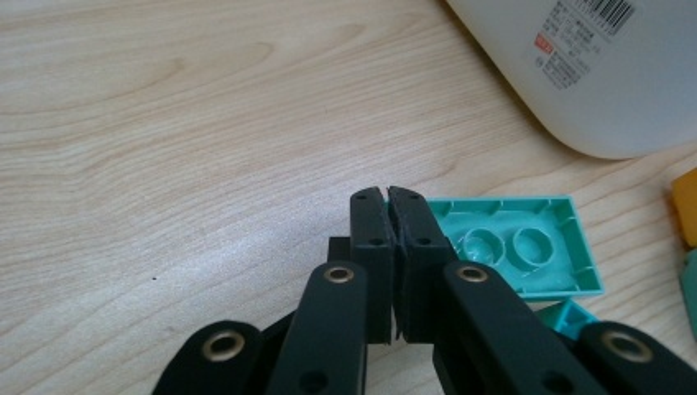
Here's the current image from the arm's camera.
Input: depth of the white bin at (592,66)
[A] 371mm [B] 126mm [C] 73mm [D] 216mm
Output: [B]
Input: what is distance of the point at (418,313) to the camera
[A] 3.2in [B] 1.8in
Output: [A]
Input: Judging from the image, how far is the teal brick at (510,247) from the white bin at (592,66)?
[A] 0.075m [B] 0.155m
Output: [A]
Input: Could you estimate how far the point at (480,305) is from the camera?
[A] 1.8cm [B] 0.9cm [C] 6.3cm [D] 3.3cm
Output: [C]
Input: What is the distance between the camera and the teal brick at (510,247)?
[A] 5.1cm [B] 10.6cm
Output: [B]
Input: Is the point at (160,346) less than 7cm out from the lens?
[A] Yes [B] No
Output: [B]
